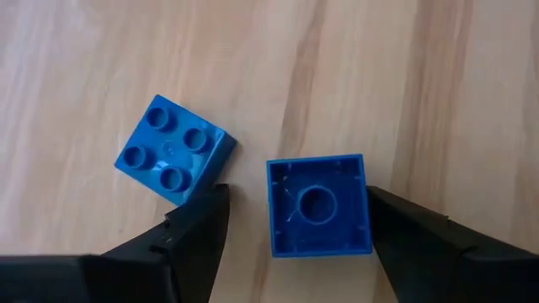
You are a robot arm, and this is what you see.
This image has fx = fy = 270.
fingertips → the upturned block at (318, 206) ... 0.023 m
